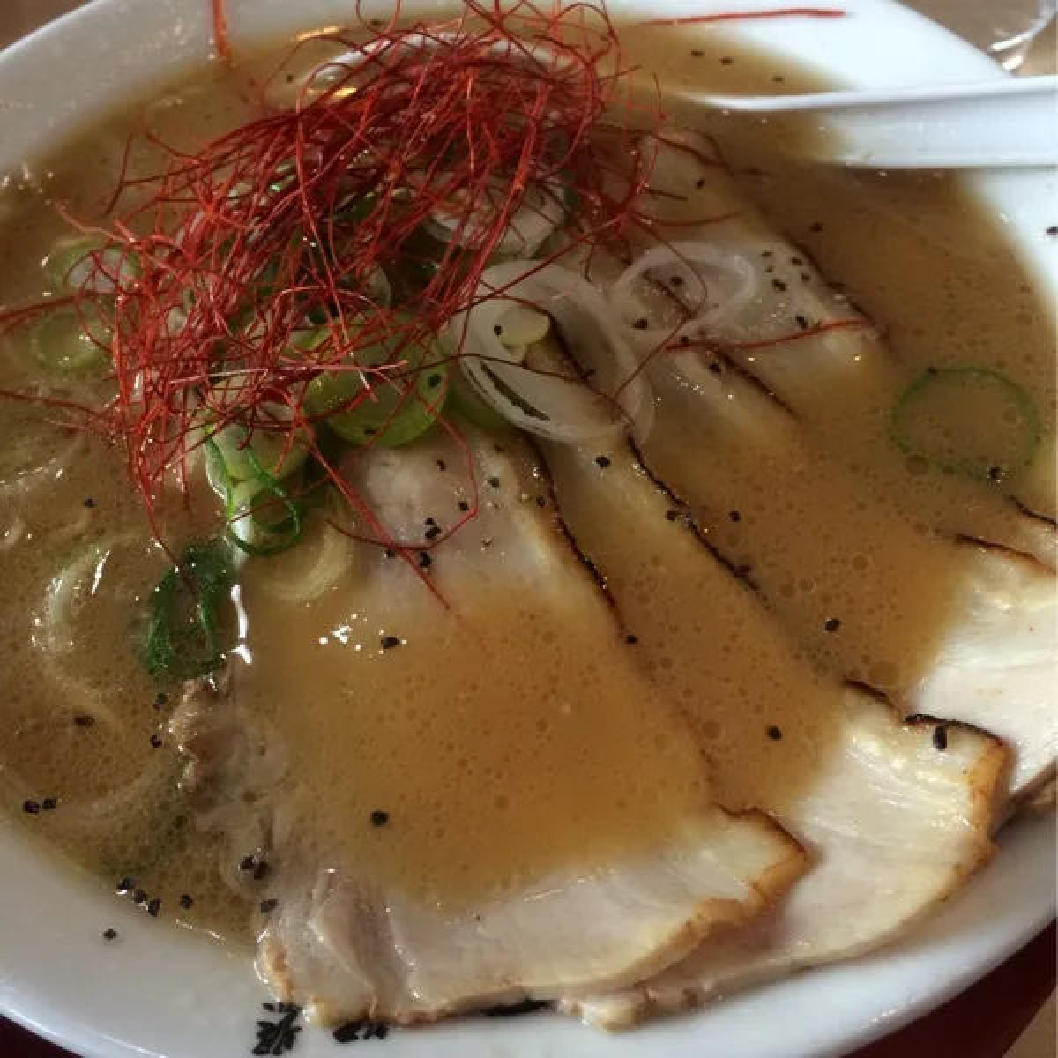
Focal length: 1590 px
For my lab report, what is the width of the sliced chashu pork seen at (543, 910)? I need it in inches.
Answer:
Somewhere near 2.6 in.
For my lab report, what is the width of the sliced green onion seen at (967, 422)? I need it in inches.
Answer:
Somewhere near 1.0 in.
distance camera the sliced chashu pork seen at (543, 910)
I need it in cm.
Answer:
Looks like 21.9 cm.
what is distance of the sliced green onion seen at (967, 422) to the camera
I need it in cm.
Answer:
The camera is 26.1 cm from the sliced green onion seen at (967, 422).
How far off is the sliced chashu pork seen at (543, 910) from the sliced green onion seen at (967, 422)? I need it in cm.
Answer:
My estimate is 10.8 cm.
